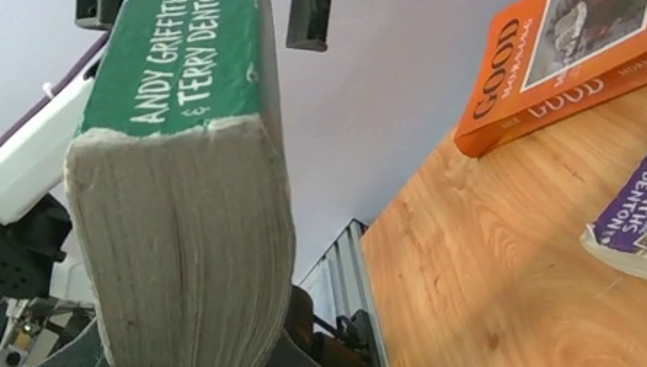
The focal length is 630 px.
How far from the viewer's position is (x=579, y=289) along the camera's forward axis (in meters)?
0.49

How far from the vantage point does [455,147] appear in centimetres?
78.7

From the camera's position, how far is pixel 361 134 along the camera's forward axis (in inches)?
34.49

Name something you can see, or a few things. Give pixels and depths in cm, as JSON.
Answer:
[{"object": "page block", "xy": [189, 208], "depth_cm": 8.1}]

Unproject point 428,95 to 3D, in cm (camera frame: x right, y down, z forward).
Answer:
(13.1, -11.3, 85.3)

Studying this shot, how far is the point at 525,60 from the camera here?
0.69m

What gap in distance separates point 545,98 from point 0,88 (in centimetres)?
66.3

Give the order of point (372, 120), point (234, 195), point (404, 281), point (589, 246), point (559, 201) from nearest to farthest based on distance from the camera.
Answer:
point (234, 195) → point (589, 246) → point (559, 201) → point (404, 281) → point (372, 120)

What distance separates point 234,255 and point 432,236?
65.0 centimetres

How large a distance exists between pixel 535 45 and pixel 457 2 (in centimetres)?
15.4

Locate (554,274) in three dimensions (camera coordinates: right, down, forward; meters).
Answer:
(0.177, 0.072, 0.521)

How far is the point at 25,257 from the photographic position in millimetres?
527

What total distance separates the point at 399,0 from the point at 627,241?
0.46 metres

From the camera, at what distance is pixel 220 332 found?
0.294 ft

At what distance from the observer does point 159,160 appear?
78 millimetres

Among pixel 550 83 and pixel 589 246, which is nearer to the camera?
pixel 589 246

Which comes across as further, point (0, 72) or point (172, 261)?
point (0, 72)

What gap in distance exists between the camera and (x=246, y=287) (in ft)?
0.28
